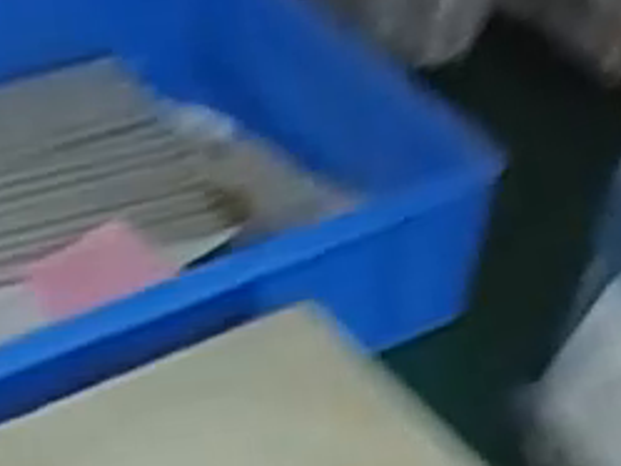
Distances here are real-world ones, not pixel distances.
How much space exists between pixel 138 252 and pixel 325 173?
0.14m

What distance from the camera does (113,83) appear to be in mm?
914

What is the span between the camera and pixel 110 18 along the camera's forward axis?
35.55 inches

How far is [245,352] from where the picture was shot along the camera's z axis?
680 millimetres

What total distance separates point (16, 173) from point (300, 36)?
0.18 meters

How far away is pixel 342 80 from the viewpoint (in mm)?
883

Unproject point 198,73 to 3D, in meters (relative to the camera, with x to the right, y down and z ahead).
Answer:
(-0.067, -0.095, 0.919)

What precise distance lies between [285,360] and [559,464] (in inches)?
6.53

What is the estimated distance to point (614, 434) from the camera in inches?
28.95

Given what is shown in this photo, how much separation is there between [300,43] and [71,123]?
14.0cm

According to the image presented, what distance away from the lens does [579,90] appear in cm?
104.3

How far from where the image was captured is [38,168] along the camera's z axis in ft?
2.76

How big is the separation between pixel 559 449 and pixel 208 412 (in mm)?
199

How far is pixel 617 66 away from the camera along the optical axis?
1030 mm

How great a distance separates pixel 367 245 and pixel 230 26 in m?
0.20

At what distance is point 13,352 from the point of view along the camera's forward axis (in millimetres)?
671

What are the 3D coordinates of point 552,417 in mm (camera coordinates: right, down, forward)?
(115, 89, 764)

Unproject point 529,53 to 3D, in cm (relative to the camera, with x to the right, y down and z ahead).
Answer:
(14.5, -12.0, 104.9)
